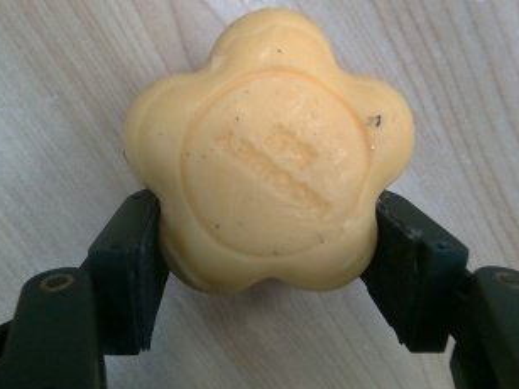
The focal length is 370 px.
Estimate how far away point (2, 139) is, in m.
0.105
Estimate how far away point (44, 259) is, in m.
0.110
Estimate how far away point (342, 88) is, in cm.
7.2
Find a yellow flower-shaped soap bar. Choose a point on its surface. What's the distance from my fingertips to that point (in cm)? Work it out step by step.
Where the fingertips would meet: at (270, 224), depth ≈ 11.2 cm
Yellow flower-shaped soap bar: at (267, 137), depth ≈ 6.8 cm
Ahead = object depth − fingertip depth = 6.8 − 11.2 = -4.4 cm
Right of the fingertips ≈ -0.4 cm
Down from the fingertips ≈ -1.8 cm
Straight-line distance = √(ahead² + right² + down²) = √((-4.4)² + (-0.4)² + (-1.8)²) = 4.8 cm
